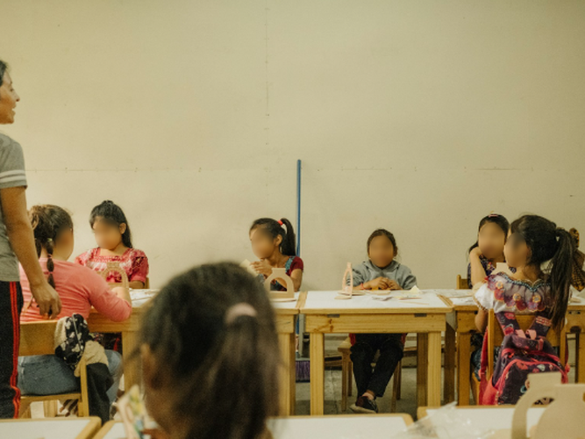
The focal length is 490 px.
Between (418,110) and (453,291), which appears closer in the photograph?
(453,291)

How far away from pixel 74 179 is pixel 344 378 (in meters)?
2.58

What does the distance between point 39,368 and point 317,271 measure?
224 centimetres

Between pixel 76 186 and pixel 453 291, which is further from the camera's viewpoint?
pixel 76 186

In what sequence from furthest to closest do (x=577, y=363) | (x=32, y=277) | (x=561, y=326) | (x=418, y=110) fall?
(x=418, y=110), (x=577, y=363), (x=561, y=326), (x=32, y=277)

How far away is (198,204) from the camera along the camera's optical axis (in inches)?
155

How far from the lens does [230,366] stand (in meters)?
0.60

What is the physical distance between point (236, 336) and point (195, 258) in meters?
3.45

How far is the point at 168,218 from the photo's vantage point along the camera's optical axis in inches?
156

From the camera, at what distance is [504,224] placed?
314cm

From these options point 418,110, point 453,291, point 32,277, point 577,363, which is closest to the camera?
point 32,277

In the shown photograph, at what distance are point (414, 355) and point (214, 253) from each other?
5.59 ft

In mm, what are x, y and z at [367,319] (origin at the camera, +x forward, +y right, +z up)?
(2482, 382, -503)

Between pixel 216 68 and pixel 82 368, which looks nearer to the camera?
pixel 82 368

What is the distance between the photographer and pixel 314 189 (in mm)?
3883

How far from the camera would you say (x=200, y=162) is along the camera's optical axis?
154 inches

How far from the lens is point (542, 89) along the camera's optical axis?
148 inches

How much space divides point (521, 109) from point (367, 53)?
1.27 meters

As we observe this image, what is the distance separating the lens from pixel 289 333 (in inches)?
97.0

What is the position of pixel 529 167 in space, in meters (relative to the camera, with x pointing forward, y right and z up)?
(3.81, 1.86, 0.41)

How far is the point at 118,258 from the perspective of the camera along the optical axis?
3.35m

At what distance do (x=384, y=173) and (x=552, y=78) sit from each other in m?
1.50

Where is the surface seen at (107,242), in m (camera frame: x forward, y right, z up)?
(3.37, -1.23, -0.16)
